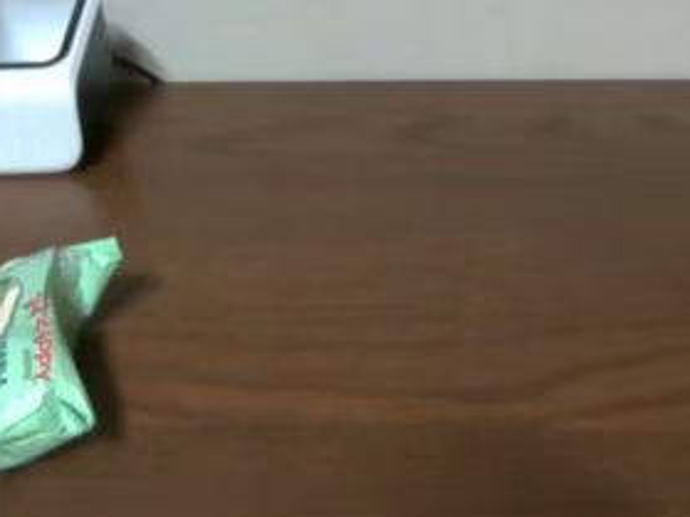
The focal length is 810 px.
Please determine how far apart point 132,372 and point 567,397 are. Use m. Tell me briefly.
Point 567,397 lies at a distance from point 132,372 of about 0.182 m.
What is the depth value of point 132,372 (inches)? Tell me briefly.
The distance from the camera to point 132,372 is 13.8 in.
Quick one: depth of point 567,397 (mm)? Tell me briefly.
In this image, the depth of point 567,397 is roughly 321 mm.
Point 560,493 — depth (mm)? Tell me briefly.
The camera is separated from point 560,493 by 284 mm.
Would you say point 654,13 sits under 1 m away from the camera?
Yes
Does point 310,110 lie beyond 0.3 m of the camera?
Yes
